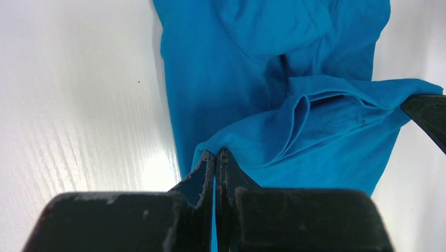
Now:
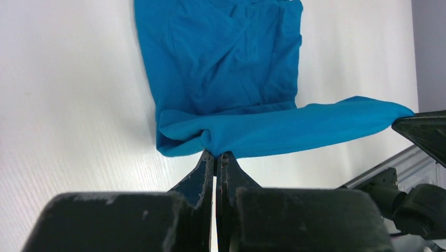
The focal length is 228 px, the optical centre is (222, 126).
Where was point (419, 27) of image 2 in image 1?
out of view
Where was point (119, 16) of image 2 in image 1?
[168, 133]
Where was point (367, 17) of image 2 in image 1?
out of view
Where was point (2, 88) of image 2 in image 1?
[14, 233]
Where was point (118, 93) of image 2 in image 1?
hidden
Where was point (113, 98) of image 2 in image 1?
hidden
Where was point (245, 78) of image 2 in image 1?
hidden
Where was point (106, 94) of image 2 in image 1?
hidden
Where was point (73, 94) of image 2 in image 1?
hidden
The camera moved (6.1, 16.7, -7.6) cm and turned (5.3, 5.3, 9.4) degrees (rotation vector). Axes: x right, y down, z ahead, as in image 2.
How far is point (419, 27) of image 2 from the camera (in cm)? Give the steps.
Match in image 1: out of view, so can't triangulate
Estimated depth ≈ 54.3 cm
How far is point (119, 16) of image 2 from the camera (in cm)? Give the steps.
Match in image 1: (168, 133)
Lens distortion: small
With the camera's turn undone = (168, 133) rotated by (-5.3, -5.3, -9.4) degrees = (148, 165)
Parallax in y = 165 − 16 = 149 px
Pixels from centre = 165 − 126 = 39 px
Depth = (focal length × move down − pixels from centre × move ahead) / parallax = (228 × 16.7 − 39 × (-7.6)) / 149 = (3807.6 − (-296.4)) / 149 = 4104 / 149 = 27.5 cm
